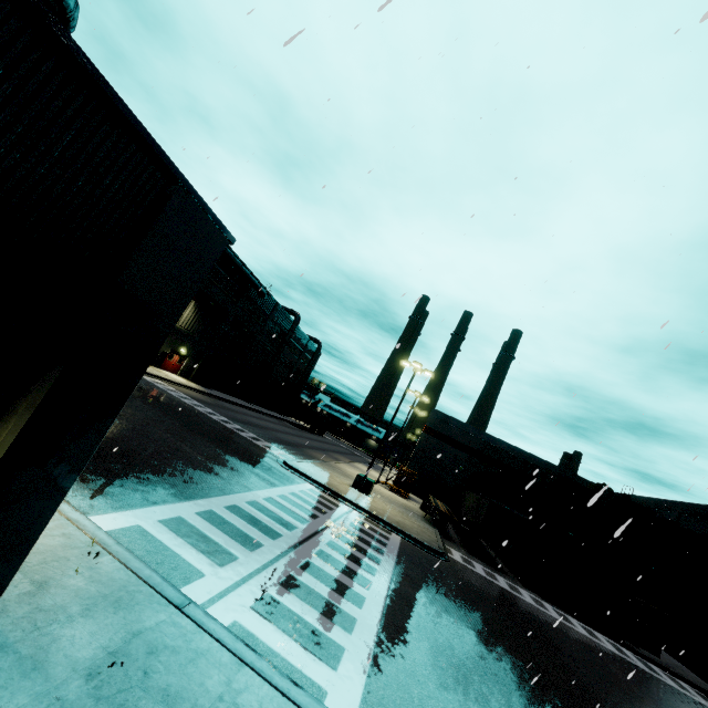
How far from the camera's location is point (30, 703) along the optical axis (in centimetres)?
322

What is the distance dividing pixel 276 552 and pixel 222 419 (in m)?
19.4

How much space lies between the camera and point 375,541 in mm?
15461

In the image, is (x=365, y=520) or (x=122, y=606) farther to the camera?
(x=365, y=520)

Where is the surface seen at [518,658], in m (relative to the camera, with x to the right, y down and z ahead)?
(4.99, 9.26, 10.76)

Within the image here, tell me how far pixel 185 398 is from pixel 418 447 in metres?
29.0

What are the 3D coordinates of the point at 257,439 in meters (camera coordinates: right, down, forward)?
(-7.14, 6.33, 26.12)

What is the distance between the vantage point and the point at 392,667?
23.1ft

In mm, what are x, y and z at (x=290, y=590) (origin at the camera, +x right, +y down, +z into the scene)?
(-1428, 5304, 7949)

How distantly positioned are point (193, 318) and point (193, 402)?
44.3 ft

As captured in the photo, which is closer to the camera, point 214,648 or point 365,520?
point 214,648

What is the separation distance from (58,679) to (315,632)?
15.1 ft

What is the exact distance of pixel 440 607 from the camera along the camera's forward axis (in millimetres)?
11625

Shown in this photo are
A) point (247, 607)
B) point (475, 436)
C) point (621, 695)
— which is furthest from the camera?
point (475, 436)

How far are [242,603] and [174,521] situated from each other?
281 centimetres

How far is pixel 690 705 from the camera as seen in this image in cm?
1551

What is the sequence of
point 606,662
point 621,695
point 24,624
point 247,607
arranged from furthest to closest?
point 606,662
point 621,695
point 247,607
point 24,624

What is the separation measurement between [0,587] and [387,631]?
7695mm

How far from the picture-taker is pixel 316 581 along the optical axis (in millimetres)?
9016

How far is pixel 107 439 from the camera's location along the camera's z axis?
441 inches

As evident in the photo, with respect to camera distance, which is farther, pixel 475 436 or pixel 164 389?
pixel 475 436

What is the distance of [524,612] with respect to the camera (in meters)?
16.6

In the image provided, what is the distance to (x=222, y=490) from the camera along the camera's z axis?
1198 centimetres
